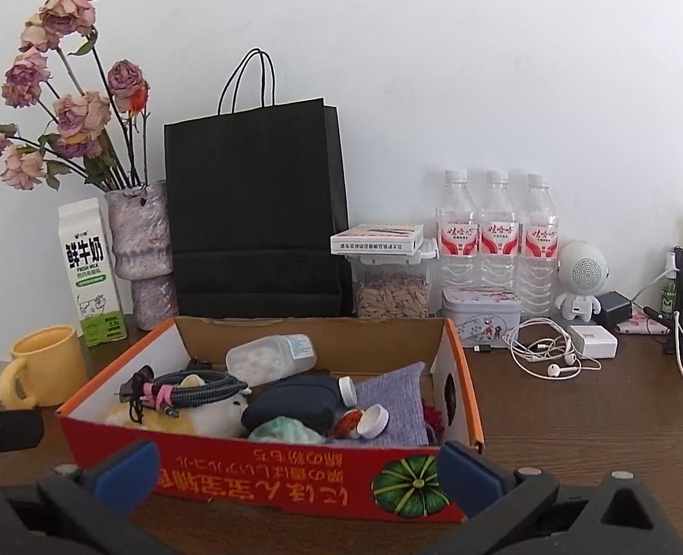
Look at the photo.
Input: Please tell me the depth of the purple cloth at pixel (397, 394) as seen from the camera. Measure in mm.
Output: The purple cloth at pixel (397, 394) sits about 365 mm away.
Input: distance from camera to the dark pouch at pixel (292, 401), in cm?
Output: 32.4 cm, roughly.
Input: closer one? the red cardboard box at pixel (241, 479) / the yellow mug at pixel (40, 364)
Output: The red cardboard box, I think.
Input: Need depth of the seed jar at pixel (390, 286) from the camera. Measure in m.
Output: 0.573 m or so.
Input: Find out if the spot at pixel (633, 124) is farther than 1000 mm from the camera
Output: Nope.
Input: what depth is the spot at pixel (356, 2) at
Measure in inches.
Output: Roughly 22.9 in.
